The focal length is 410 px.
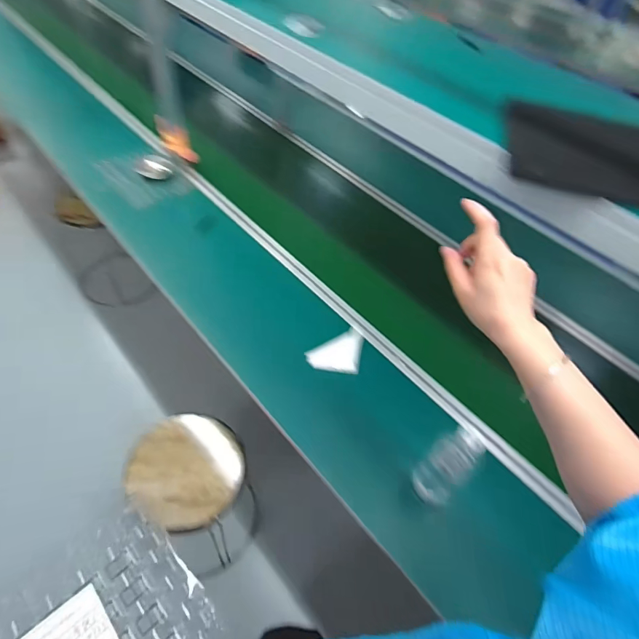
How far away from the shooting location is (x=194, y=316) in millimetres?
1096

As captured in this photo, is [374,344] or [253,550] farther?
[253,550]

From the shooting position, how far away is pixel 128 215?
120.3cm

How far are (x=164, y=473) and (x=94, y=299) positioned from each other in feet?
4.044

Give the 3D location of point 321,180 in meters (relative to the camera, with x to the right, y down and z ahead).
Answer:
(0.008, -0.579, 1.716)

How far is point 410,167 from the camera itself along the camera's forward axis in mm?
1999

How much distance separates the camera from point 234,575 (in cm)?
130.5

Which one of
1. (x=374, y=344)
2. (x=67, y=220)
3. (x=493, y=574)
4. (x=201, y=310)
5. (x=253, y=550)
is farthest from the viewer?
(x=67, y=220)

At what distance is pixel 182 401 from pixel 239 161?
1120 mm

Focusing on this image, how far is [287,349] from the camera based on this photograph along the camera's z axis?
106.4cm

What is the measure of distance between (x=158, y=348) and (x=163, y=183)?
2.928 feet

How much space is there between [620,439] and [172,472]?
0.933 m

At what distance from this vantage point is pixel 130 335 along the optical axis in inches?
76.21

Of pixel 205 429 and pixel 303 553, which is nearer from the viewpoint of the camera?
pixel 205 429

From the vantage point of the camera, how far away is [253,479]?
1.401 metres

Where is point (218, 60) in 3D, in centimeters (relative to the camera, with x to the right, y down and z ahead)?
(-47.2, -121.1, 192.2)

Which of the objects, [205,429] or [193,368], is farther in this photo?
[193,368]

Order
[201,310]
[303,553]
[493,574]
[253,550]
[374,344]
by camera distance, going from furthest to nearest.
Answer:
[253,550], [303,553], [201,310], [374,344], [493,574]

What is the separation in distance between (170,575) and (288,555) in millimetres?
1020

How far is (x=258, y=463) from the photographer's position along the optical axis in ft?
4.476

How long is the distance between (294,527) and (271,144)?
4.864ft

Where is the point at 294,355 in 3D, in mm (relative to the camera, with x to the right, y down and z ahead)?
(-65, 93, 1059)

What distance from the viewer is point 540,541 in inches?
29.31
